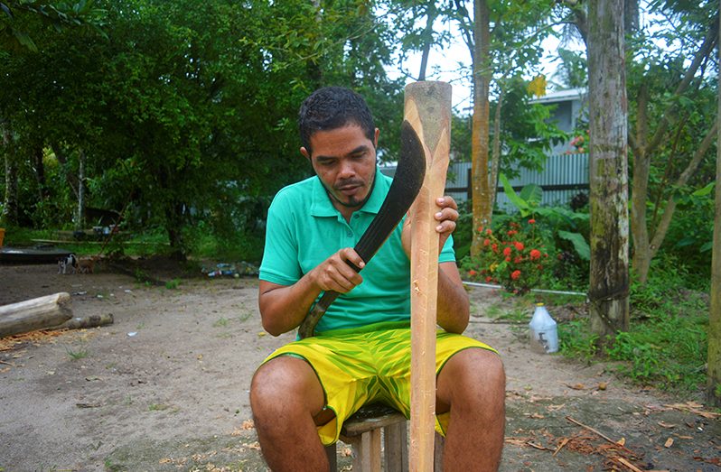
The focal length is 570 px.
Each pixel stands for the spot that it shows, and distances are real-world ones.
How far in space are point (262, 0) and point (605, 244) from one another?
640 cm

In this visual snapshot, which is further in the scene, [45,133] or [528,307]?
[45,133]

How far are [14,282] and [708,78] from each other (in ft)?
30.6

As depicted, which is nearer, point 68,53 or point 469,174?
point 68,53

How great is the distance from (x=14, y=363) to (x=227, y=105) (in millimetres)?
5328

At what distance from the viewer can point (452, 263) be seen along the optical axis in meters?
2.02

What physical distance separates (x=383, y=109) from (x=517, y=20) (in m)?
4.58

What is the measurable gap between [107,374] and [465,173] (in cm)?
969

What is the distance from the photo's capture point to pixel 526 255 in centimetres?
673

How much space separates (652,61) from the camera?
5.43 meters

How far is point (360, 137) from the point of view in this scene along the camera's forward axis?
1856 mm

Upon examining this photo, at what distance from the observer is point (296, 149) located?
33.2ft

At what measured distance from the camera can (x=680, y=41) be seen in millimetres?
5215

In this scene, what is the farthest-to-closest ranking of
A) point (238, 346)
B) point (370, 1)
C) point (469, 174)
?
point (469, 174) > point (370, 1) > point (238, 346)

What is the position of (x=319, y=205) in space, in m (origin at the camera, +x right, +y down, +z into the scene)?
(-0.15, -0.11, 2.08)

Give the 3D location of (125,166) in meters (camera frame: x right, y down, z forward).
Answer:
(-3.92, -1.16, 9.47)

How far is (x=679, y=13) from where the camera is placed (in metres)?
5.43

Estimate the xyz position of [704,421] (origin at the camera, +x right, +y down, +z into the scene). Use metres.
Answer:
(1.96, 1.06, 3.25)

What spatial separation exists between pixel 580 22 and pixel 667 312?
107 inches

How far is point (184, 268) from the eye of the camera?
9875mm

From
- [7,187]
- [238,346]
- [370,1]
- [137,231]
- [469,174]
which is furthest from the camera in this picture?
[7,187]

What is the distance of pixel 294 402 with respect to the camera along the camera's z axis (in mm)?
1643

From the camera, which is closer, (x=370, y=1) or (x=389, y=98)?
(x=370, y=1)
